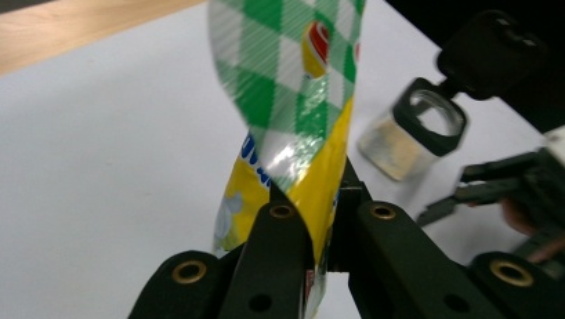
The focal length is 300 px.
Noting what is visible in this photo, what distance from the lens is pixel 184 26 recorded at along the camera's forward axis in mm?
349

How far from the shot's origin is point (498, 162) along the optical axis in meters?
0.261

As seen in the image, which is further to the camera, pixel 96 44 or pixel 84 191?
pixel 96 44

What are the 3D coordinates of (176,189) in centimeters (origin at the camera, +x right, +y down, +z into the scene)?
(-9.2, 2.6, 25.8)

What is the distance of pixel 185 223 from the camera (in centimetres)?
24.8

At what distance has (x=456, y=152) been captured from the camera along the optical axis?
409mm

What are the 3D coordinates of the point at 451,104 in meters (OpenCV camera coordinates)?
(0.179, -0.059, 0.316)

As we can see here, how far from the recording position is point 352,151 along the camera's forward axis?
0.347 m

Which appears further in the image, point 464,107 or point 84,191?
point 464,107

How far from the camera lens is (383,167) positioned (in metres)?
0.339

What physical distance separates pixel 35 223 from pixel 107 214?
45 mm

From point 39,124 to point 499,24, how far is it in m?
0.410

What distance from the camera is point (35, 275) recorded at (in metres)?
0.200

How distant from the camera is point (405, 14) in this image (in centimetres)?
57.8

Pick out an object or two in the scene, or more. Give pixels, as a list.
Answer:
- film [301, 133]

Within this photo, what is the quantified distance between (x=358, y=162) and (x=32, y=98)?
0.320 metres

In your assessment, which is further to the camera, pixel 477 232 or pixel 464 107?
pixel 464 107

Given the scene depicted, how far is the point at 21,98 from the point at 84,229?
0.434 feet
